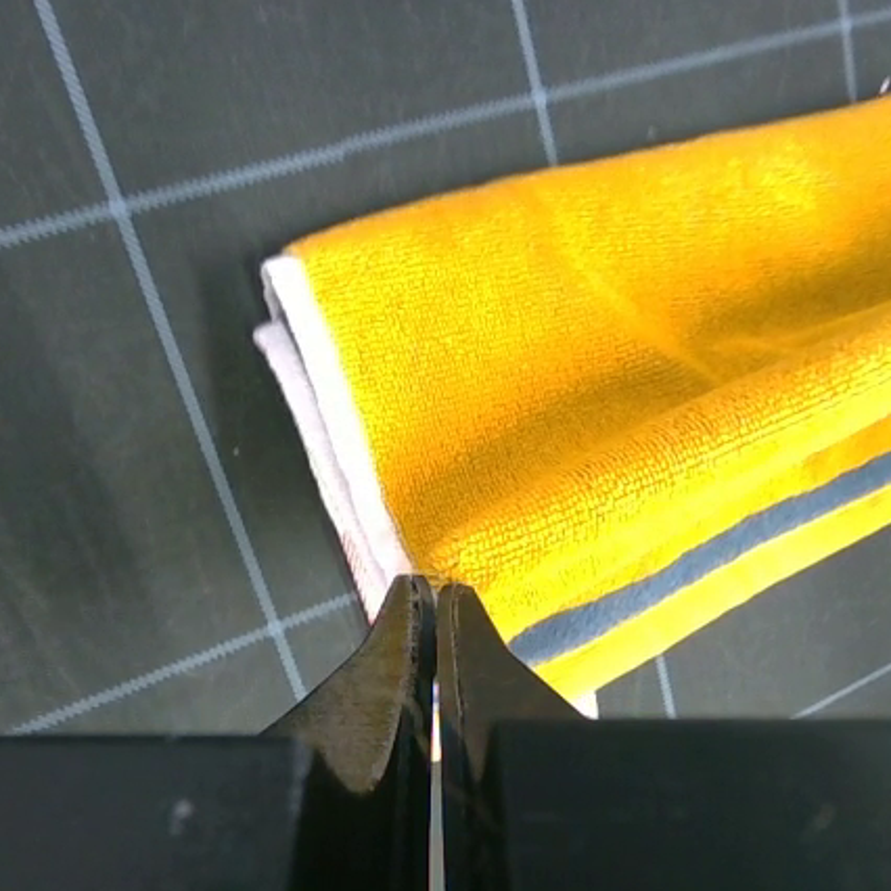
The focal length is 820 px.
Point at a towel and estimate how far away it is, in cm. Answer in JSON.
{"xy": [611, 392], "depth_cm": 19.6}
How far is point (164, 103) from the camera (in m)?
0.182
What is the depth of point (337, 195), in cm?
19.9
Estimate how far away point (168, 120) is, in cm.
18.3
